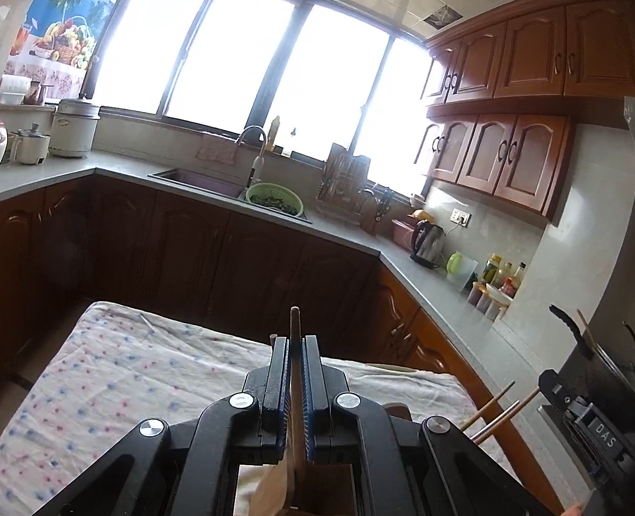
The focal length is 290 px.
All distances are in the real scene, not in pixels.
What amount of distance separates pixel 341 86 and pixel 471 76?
934mm

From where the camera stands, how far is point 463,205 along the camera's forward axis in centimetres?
168.9

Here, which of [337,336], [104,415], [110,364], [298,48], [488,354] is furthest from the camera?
[298,48]

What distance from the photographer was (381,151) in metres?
1.985

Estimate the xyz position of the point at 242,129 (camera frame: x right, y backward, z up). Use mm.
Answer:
(-487, -1785, 863)

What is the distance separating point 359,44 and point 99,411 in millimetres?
2327

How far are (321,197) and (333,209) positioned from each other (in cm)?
10.6

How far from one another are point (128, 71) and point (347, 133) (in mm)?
1676

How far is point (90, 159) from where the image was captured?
3.748 feet

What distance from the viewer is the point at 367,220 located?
1735mm

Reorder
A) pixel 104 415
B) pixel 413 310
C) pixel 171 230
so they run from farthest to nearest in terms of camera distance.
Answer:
pixel 171 230 → pixel 413 310 → pixel 104 415

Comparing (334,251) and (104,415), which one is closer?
(104,415)

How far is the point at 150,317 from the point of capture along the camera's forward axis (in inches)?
16.89

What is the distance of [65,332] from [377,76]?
2471 millimetres

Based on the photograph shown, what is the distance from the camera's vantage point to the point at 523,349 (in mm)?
797

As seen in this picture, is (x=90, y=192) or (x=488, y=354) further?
(x=90, y=192)

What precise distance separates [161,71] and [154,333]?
6.523 feet

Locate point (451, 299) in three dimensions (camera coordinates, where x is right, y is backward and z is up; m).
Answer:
(0.541, -1.087, -0.162)

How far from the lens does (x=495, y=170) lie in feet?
3.600

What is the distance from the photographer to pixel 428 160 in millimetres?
1684

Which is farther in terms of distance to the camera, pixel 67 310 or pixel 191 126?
pixel 191 126

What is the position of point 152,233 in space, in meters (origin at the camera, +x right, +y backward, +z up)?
(-0.756, -1.194, 0.121)

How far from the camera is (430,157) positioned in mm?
1661
